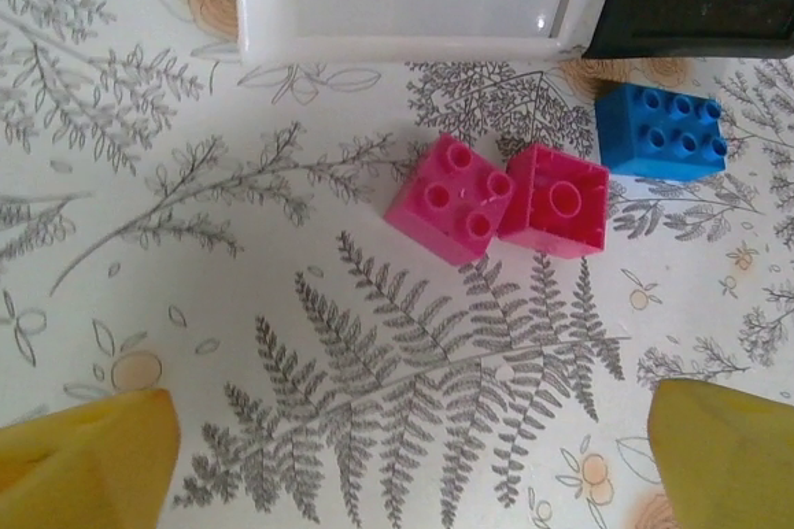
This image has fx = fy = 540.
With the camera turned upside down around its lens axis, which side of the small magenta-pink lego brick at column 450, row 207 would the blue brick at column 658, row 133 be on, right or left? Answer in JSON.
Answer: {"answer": "left"}
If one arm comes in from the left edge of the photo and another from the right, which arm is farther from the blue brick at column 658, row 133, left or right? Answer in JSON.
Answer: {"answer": "left"}
